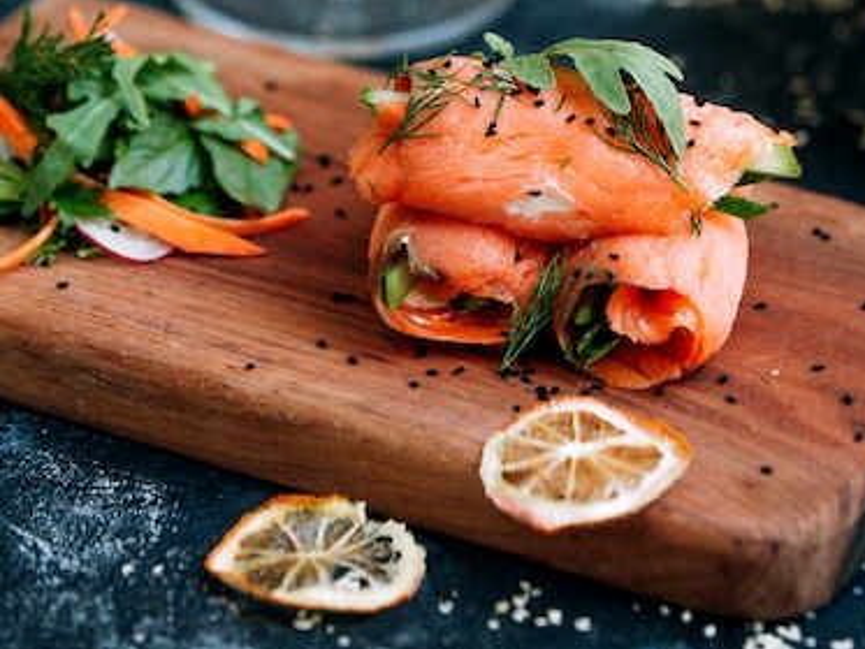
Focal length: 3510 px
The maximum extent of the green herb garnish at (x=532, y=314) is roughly 2.5 centimeters.
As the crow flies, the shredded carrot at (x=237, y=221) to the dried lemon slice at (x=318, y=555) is 9.5 centimeters.
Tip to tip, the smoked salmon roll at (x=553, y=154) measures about 8.6 centimeters.
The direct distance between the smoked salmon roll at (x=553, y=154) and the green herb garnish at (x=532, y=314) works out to 3.1 centimeters.
